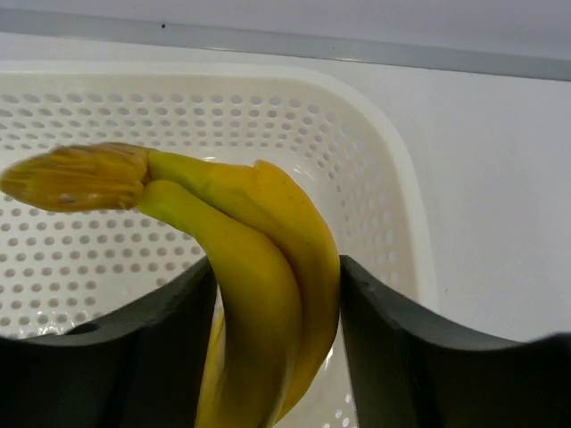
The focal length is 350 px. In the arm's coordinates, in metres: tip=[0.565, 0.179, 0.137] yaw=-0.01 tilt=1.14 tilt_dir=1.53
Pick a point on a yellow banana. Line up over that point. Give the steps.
Yellow banana: pixel (259, 259)
Spot straight below the gripper: (276, 264)
Error right in the picture ≈ -0.008 m
Error up in the picture ≈ -0.004 m
Picture right, in the arm's axes = (cos(yaw), sin(yaw)) = (cos(-0.01), sin(-0.01)) = (1.000, -0.010)
Picture up, in the arm's axes = (-sin(yaw), cos(yaw)) = (0.010, 1.000)
Move = error right × picture right + error up × picture up = -0.008 × (1.000, -0.010) + (-0.004) × (0.010, 1.000) = (-0.008, -0.004) m
Target = tip + move = (0.565, 0.179) + (-0.008, -0.004) = (0.557, 0.175) m
Distance to move = √((-0.008)² + (-0.004)²) = 0.009 m
Lined up already (within 0.02 m)? 0.009 < 0.02, so yes
